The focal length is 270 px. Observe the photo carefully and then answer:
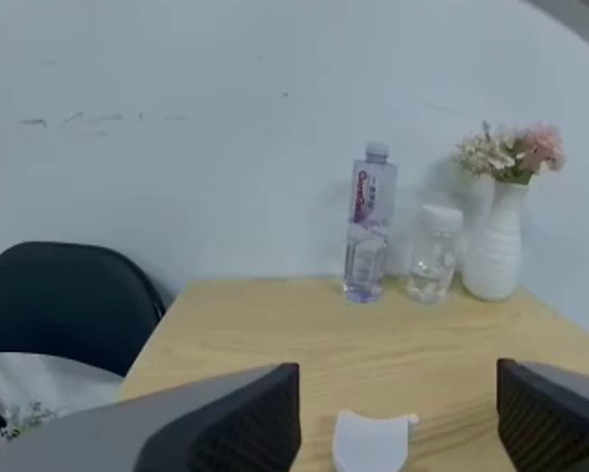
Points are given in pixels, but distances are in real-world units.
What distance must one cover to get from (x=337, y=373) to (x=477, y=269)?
276 millimetres

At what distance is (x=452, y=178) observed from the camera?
415 millimetres

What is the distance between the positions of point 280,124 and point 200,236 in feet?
0.71

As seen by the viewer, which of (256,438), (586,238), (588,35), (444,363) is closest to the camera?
(256,438)

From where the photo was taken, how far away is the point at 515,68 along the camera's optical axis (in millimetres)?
344

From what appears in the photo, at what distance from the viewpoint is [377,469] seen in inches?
5.92

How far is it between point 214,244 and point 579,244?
83.0cm

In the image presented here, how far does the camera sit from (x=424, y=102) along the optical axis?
38.1 cm

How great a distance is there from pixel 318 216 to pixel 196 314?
0.23m

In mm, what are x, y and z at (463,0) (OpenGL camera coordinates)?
(253, 420, -320)

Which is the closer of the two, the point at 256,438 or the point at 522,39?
the point at 256,438

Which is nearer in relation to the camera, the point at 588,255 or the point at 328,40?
the point at 328,40

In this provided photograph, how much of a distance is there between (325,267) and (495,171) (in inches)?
12.55

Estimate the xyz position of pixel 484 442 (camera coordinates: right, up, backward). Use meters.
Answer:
(0.143, -0.180, -0.159)

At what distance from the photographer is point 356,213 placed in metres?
0.36

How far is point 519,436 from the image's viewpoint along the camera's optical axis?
2.04 inches

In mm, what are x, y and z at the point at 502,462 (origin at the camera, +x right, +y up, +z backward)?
(146, -188, -137)

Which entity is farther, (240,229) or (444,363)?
(240,229)

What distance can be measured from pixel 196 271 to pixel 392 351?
0.34m

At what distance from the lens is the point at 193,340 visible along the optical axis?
0.32 metres

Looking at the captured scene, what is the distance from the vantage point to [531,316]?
1.000 feet

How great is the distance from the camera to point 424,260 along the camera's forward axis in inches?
14.24

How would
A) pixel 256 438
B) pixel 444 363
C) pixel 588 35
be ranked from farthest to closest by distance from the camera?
pixel 588 35, pixel 444 363, pixel 256 438
